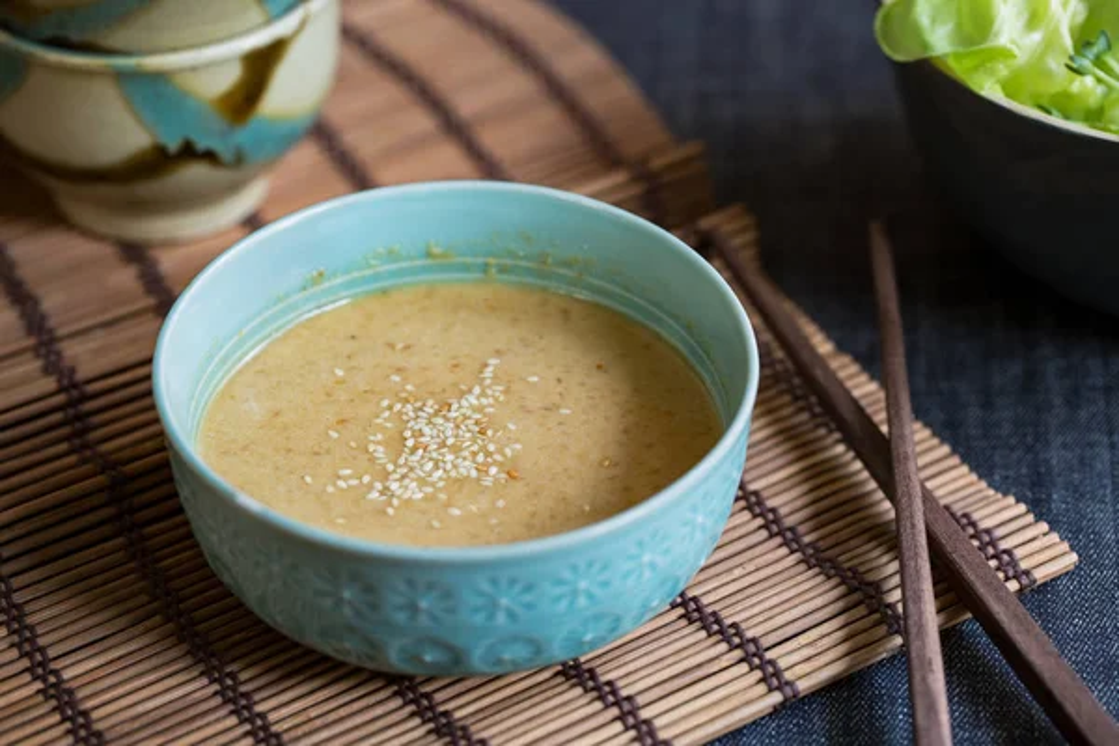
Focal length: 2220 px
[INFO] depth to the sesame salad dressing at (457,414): 47.2 cm
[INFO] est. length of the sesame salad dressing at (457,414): 10.8 cm
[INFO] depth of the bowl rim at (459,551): 40.4 cm
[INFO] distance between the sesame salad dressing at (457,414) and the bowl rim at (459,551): 7.3 cm
